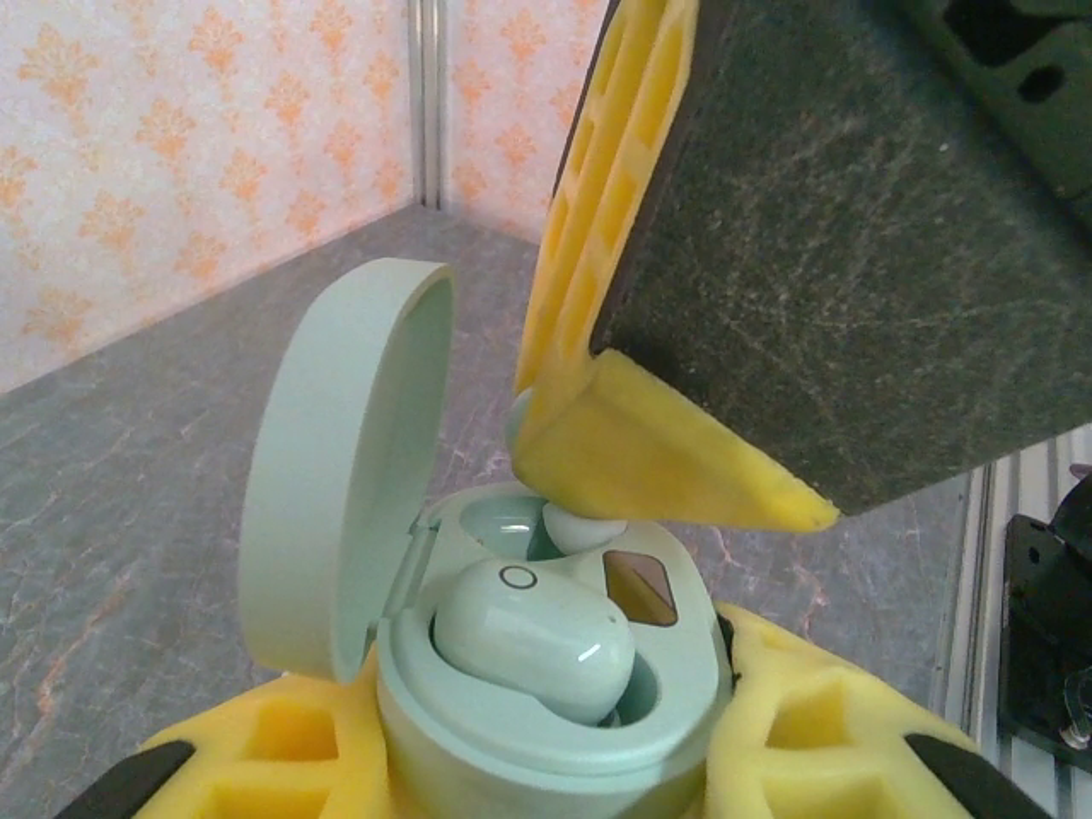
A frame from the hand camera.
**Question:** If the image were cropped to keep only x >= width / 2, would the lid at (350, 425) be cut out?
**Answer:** yes

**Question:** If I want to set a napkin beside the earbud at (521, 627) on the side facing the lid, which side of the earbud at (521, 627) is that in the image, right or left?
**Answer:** left

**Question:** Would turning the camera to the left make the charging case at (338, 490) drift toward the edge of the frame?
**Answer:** no

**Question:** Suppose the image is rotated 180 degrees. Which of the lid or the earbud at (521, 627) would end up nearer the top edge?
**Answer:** the earbud

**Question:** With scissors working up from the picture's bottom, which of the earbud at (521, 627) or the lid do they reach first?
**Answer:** the earbud

